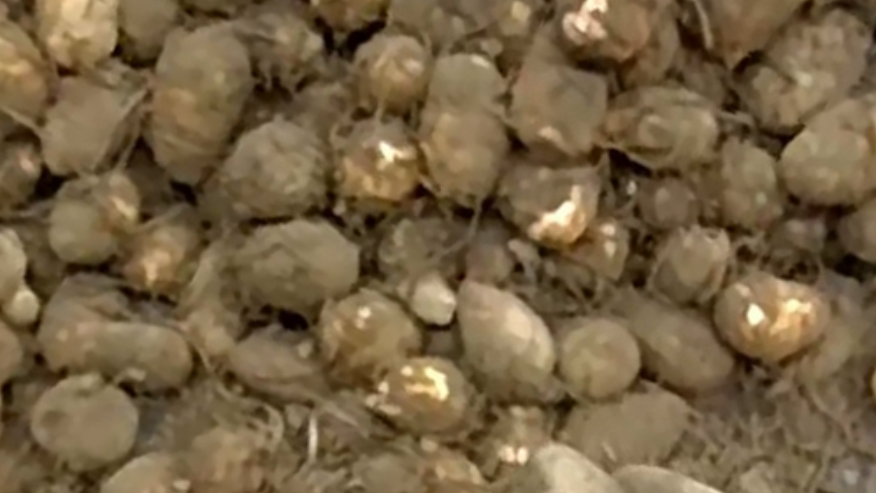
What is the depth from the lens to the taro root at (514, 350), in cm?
56.7
